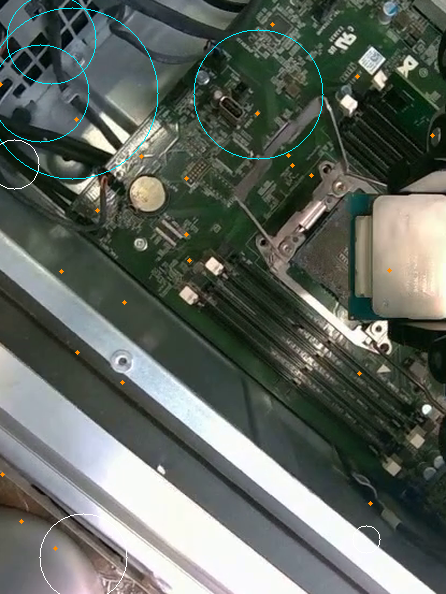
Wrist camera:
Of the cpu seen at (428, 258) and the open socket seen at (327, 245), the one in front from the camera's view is the cpu.
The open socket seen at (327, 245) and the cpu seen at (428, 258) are 4 inches apart.
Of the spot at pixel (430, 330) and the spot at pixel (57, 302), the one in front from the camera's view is the spot at pixel (57, 302).
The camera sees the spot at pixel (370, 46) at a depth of 9 inches.
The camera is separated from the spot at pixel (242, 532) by 4 inches.
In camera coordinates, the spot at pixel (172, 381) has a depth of 4 inches.
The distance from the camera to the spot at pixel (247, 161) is 10 inches.
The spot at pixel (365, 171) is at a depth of 10 inches.
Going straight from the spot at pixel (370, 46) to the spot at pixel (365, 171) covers 3 inches.
